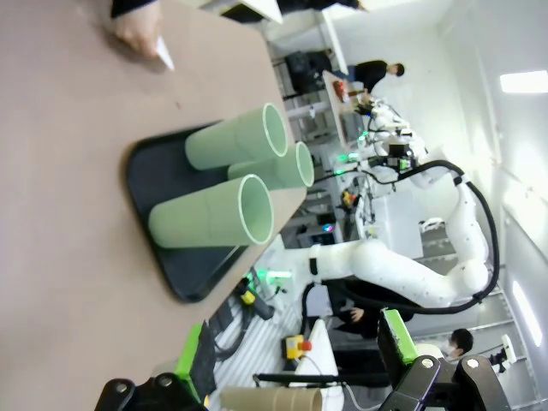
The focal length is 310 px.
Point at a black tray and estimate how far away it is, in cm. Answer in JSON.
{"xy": [160, 175], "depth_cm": 45.3}
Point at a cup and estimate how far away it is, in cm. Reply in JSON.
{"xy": [253, 136], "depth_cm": 45.3}
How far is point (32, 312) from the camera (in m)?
0.237
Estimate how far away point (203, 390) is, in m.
0.101
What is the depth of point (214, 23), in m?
0.671
